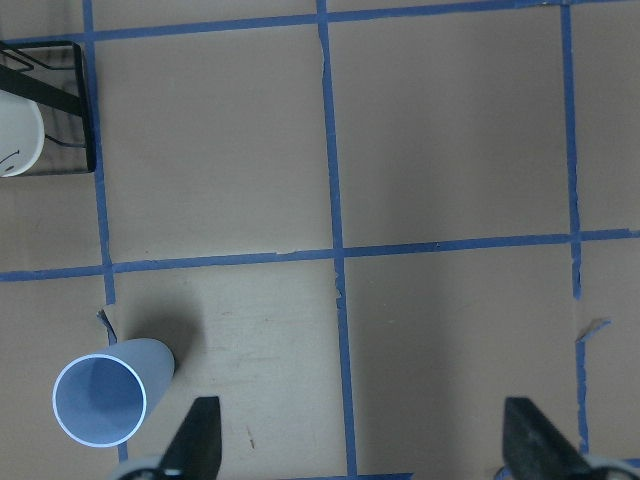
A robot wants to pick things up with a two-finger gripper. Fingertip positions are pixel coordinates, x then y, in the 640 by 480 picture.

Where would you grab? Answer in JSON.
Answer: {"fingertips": [[80, 351], [143, 431]]}

